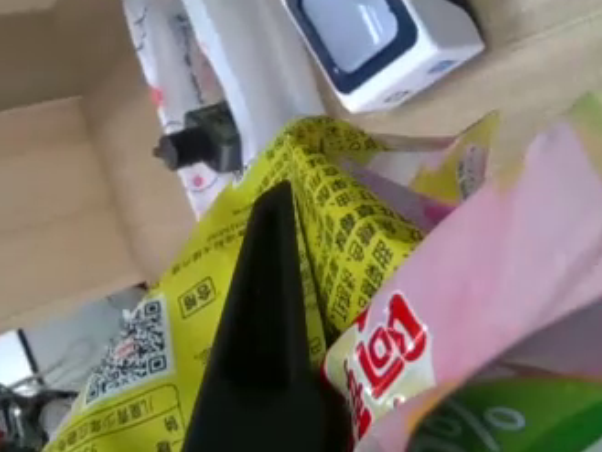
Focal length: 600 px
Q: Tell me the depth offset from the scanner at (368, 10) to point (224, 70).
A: 0.095 metres
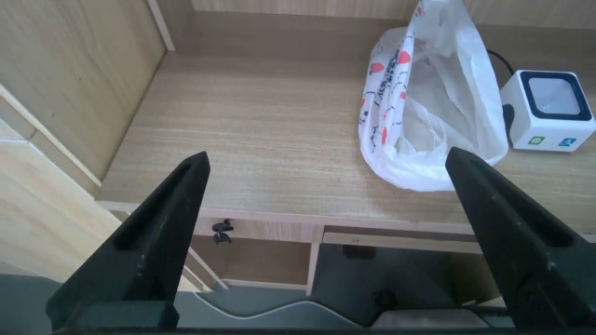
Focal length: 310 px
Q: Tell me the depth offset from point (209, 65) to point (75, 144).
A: -0.177 metres
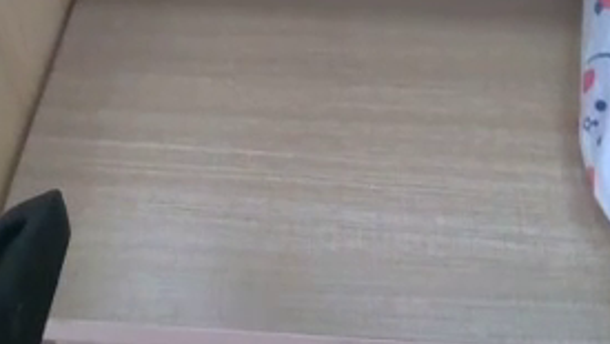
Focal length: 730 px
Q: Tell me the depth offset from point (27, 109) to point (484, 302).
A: -0.067 metres
